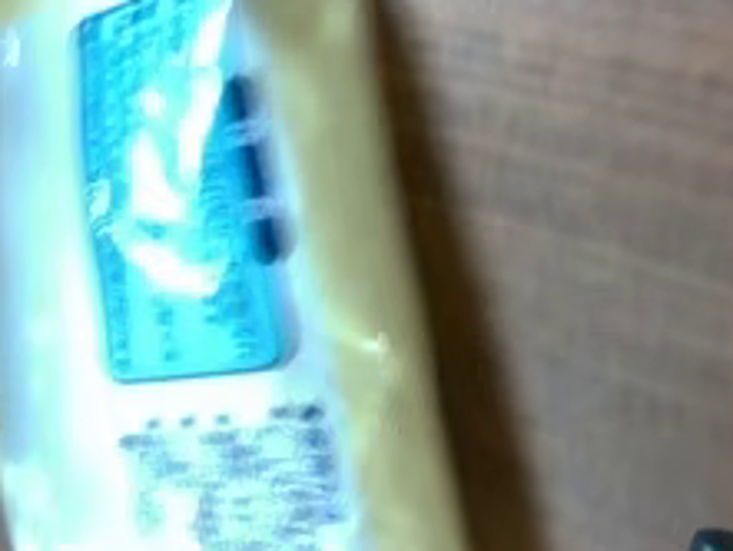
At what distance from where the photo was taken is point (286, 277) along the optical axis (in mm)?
169

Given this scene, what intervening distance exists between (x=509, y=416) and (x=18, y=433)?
0.341ft

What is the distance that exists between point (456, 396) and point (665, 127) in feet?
0.175

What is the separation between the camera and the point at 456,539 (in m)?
0.179

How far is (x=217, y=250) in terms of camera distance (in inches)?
6.83

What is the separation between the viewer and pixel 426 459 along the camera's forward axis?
0.174 metres

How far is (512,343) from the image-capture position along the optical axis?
167 millimetres

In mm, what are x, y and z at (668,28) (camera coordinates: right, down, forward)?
(37, -31, 142)

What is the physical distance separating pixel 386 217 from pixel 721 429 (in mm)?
54

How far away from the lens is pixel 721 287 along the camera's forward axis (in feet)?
0.484

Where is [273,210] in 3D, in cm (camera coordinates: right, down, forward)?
(-1.5, -1.0, 16.7)

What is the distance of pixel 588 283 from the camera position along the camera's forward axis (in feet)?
0.516

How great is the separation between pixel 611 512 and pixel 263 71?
0.081m

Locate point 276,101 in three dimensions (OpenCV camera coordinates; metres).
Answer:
(-0.014, -0.027, 0.164)

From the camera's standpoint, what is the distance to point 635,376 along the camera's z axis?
157 mm

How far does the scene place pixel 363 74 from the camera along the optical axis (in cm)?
16.6

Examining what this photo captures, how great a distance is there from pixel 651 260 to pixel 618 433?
2.6 cm
